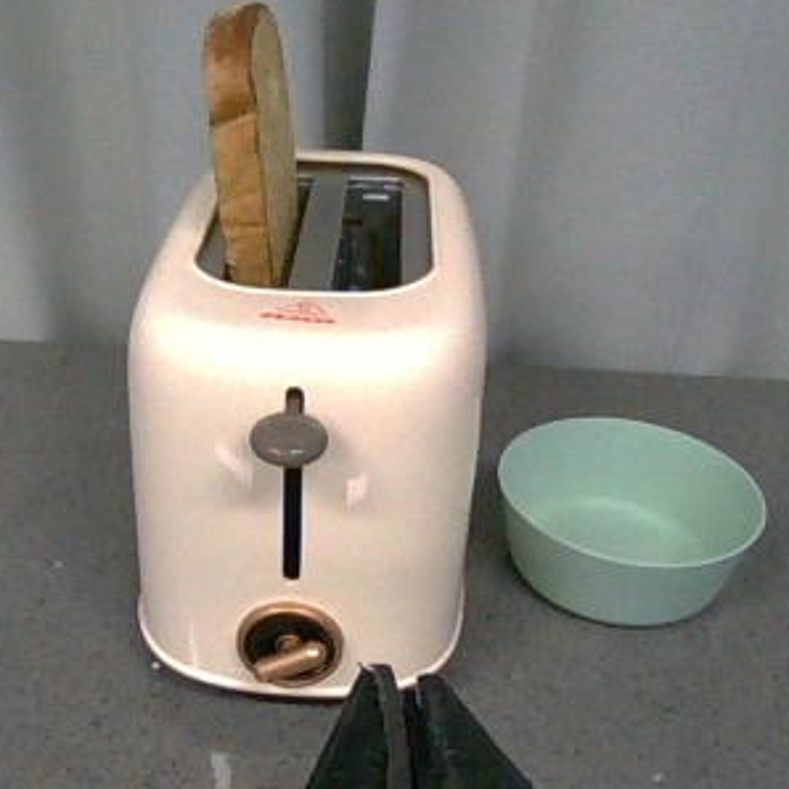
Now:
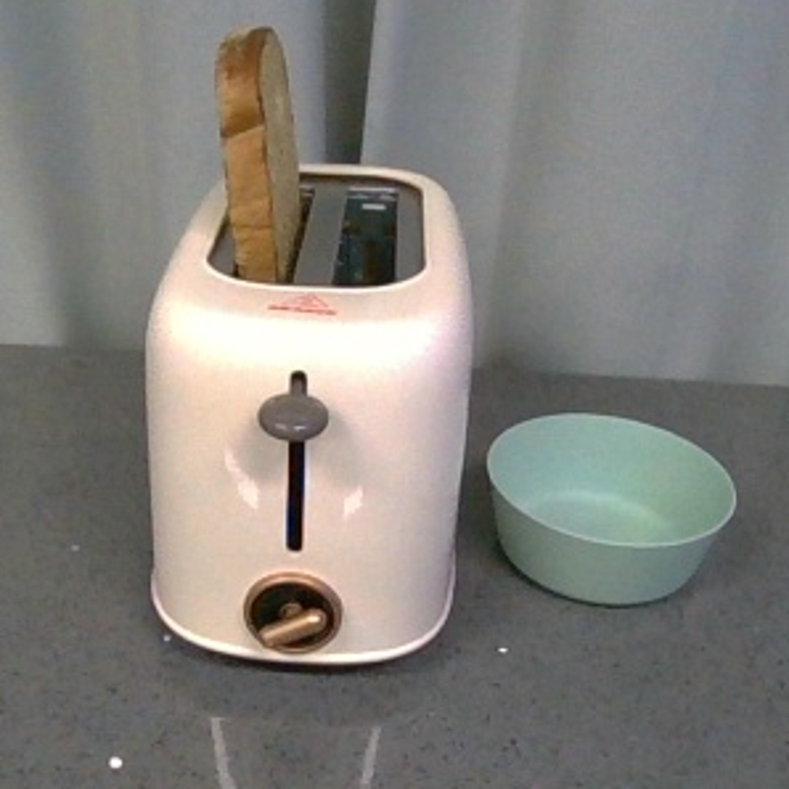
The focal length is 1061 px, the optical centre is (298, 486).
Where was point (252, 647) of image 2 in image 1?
[247, 680]
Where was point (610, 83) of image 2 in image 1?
[627, 61]
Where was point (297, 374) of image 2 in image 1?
[293, 390]
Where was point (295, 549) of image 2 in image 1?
[292, 577]
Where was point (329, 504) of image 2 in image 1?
[328, 529]
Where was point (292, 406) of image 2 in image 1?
[288, 427]
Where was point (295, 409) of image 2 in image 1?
[290, 430]
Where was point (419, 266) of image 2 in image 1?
[426, 265]
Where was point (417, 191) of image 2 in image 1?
[422, 181]
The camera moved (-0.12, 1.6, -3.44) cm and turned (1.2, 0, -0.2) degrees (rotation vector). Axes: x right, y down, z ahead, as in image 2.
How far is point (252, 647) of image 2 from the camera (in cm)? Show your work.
Match in image 1: (247, 680)
Lens distortion: small
Corrected for the turn = (247, 680) rotated by (-1.2, 0, 0.2) degrees = (246, 703)
Shift in y = 703 − 647 = 56 px
Pixels from centre = 703 − 486 = 217 px
Depth = (focal length × move down − pixels from centre × move ahead) ÷ shift = (1061 × 1.6 − 217 × (-3.44)) ÷ 56 = (1697.6 − (-746.48)) ÷ 56 = 2444.08 ÷ 56 = 43.6 cm
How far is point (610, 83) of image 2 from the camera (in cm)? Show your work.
Match in image 1: (627, 61)
Lens distortion: small
Corrected for the turn = (627, 61) rotated by (-1.2, 0, 0.2) degrees = (626, 88)
Shift in x = 626 − 610 = 16 px
Pixels from centre = 626 − 298 = 328 px
Depth = (focal length × move right − pixels from centre × move ahead) ÷ shift = (1061 × (-0.12) − 328 × (-3.44)) ÷ 16 = (-127.32 − (-1128.32)) ÷ 16 = 1001 ÷ 16 = 62.6 cm
